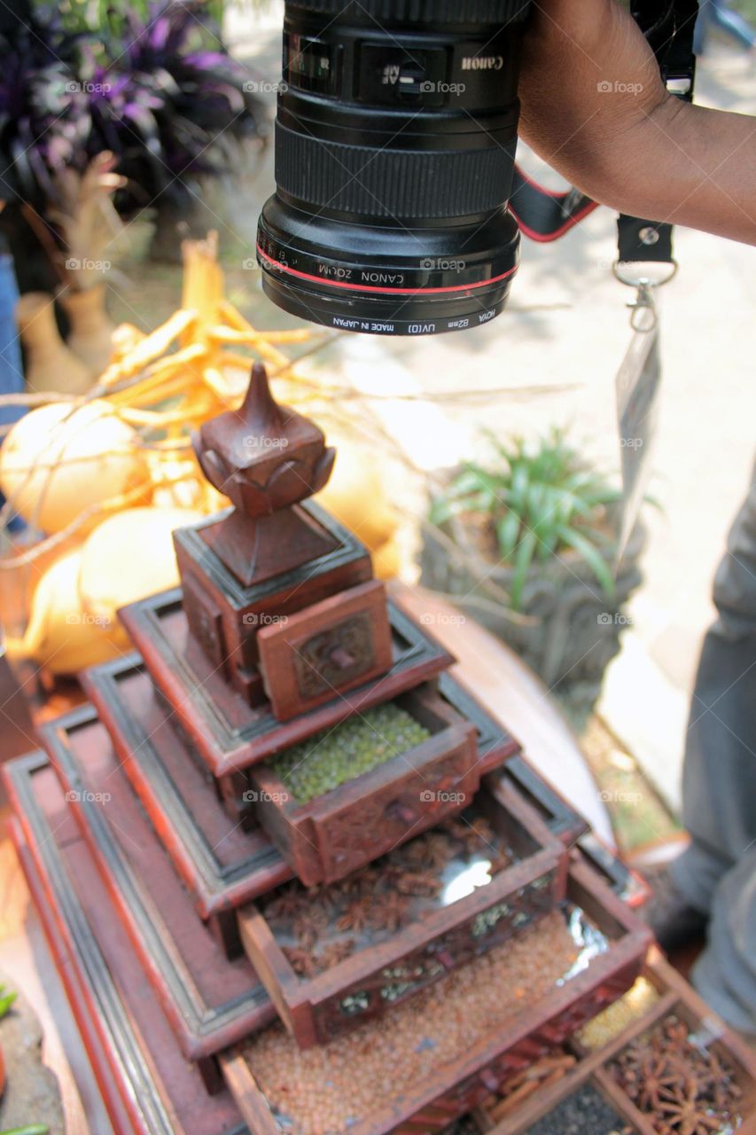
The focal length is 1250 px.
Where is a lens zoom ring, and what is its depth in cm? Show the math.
Position in the image: (392, 177)
Edge pixels: (276, 170), (508, 186)
Span in pixels = √((508 - 276)² + (186 - 170)²) = 233 px
Actual span ≈ 7.9 cm
Distance = focal length × actual span / span in pixels = 1250 × 7.9 / 233 = 42.4 cm
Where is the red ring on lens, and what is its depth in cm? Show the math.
Position in the image: (384, 290)
Edge pixels: (263, 262), (513, 274)
Span in pixels = √((513 - 263)² + (274 - 262)²) = 250 px
Actual span ≈ 8.8 cm
Distance = focal length × actual span / span in pixels = 1250 × 8.8 / 250 = 44.0 cm
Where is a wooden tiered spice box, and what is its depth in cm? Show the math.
Position in the image: (197, 801)
Edge pixels: (50, 736), (544, 790)
Span in pixels = √((544 - 50)² + (790 - 736)²) = 497 px
Actual span ≈ 21.6 cm
Distance = focal length × actual span / span in pixels = 1250 × 21.6 / 497 = 54.3 cm
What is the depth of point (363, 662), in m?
0.53
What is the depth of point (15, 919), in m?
0.64
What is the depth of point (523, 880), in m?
0.53
